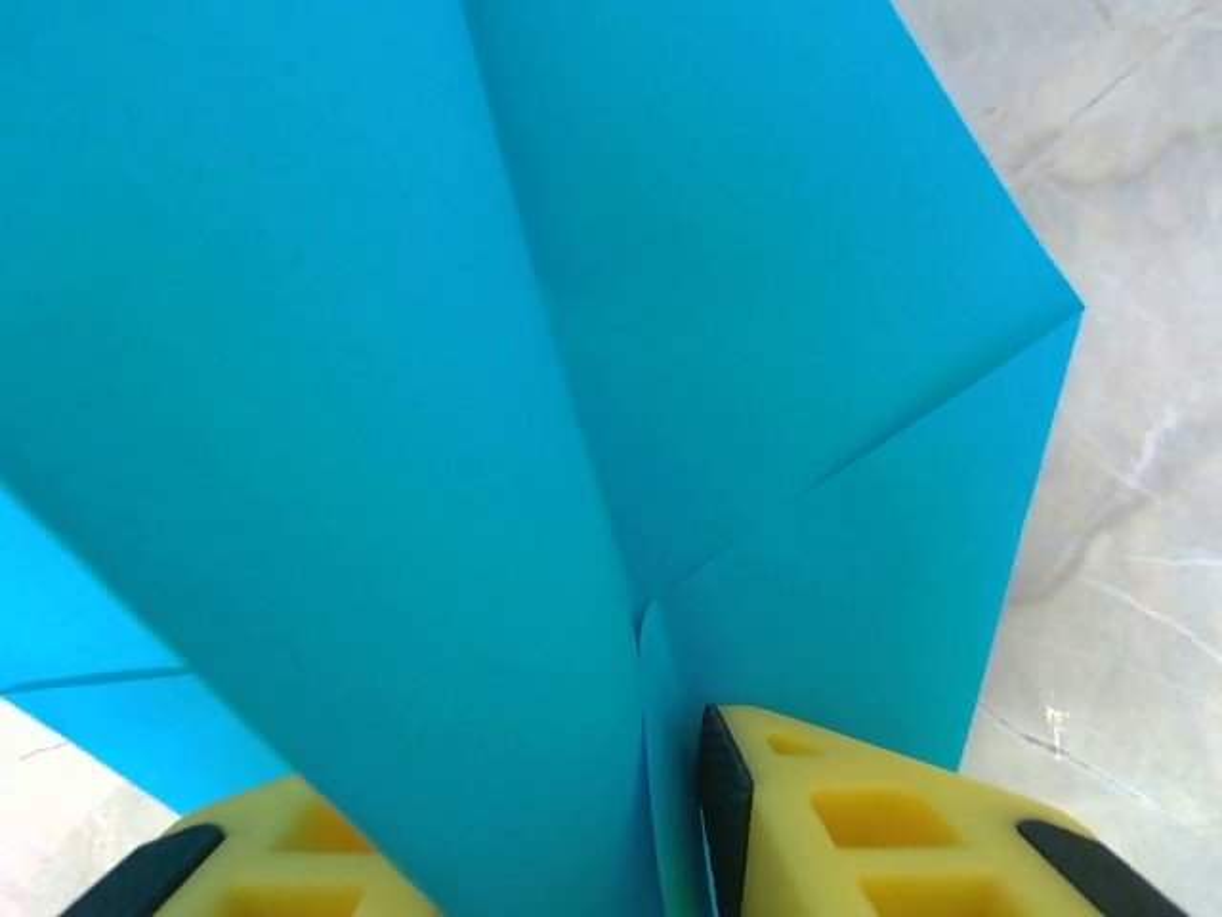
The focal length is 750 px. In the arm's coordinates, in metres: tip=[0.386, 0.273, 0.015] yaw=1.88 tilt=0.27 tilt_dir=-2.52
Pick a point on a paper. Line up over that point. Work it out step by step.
Paper: pixel (802, 344)
Spot straight below the gripper: (613, 744)
Offset right in the picture ≈ 0.020 m
Offset up in the picture ≈ 0.049 m
Picture right, in the arm's axes = (cos(yaw), sin(yaw)) = (cos(1.88), sin(1.88)) = (-0.304, 0.953)
Picture up, in the arm's axes = (-sin(yaw), cos(yaw)) = (-0.953, -0.304)
Move = offset right × picture right + offset up × picture up = 0.020 × (-0.304, 0.953) + 0.049 × (-0.953, -0.304) = (-0.053, 0.004) m
New position = tip + move = (0.386, 0.273) + (-0.053, 0.004) = (0.333, 0.277) m
Length of the move = √((-0.053)² + 0.004²) = 0.053 m
Lined up to begin with (within 0.02 m)? 0.053 ≥ 0.02, so no
